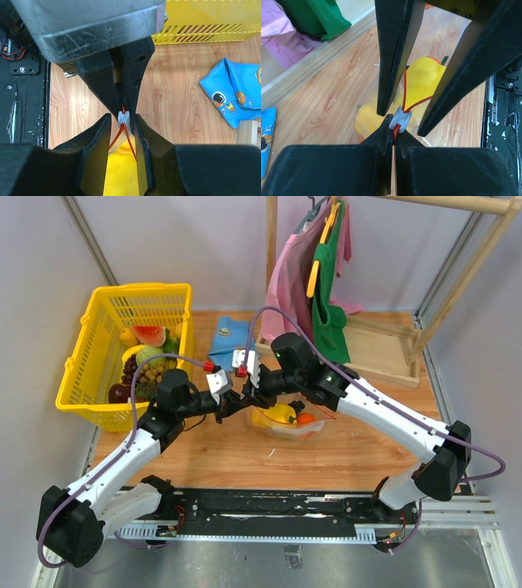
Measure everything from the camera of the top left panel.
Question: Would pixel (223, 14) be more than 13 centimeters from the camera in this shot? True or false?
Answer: True.

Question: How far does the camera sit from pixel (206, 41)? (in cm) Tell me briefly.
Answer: 44.1 centimeters or so.

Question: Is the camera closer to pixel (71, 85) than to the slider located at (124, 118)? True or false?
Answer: False.

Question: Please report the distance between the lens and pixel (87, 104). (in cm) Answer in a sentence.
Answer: It's 39.3 centimeters away.

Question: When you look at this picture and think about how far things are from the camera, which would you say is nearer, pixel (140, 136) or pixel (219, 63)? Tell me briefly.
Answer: Pixel (140, 136), by the look of it.

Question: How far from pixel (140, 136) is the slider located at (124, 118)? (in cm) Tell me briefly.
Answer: About 5.9 centimeters, straight-line.

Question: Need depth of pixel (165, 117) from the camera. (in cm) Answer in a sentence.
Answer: Pixel (165, 117) sits about 40.8 centimeters away.

